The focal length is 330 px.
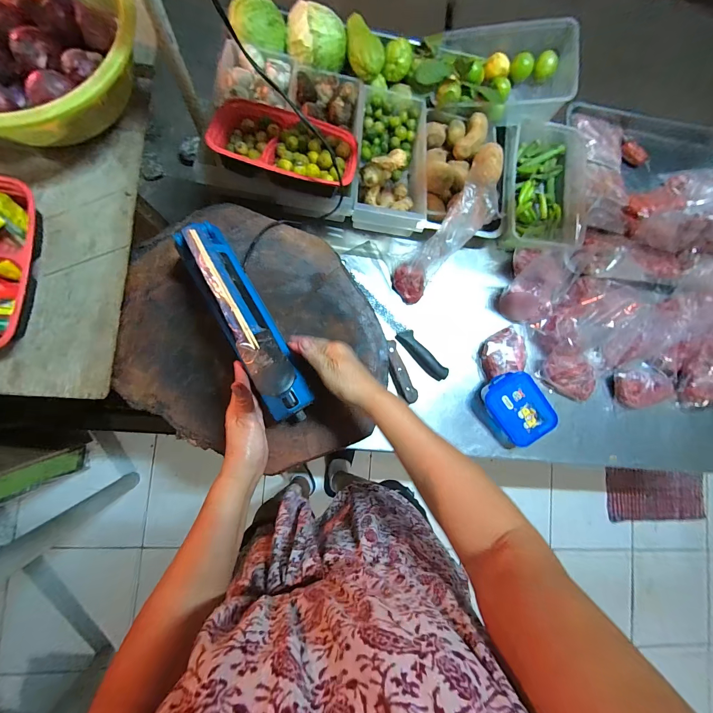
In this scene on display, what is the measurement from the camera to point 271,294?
547 mm

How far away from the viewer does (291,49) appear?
0.602 meters

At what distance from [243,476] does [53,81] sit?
504 mm

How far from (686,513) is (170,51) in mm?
2220

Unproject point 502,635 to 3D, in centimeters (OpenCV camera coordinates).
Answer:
(11.9, 22.7, 26.8)

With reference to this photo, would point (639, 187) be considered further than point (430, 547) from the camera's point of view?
Yes

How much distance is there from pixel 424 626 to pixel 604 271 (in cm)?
71.7

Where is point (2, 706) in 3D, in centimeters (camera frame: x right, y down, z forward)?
(-108.4, 107.1, 100.8)

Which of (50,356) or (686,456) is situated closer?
(50,356)

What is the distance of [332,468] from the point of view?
115.6 centimetres

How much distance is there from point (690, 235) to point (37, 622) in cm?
211.3

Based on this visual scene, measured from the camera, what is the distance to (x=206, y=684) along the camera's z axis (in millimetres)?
209

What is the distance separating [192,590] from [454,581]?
0.331m

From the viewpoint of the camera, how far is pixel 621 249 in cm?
64.9

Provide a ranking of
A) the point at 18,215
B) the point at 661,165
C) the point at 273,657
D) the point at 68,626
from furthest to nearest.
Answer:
the point at 68,626 > the point at 661,165 > the point at 18,215 > the point at 273,657

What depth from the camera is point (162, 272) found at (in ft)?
1.658

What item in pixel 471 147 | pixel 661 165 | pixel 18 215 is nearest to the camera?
pixel 18 215

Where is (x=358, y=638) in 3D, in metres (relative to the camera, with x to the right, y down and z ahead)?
(0.001, 0.195, 0.227)

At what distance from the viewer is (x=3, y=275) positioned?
410 millimetres

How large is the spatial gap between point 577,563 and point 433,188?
1633 mm

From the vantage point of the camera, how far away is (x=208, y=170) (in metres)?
0.534

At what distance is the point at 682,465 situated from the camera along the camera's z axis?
74.5 centimetres

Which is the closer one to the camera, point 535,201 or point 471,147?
point 471,147
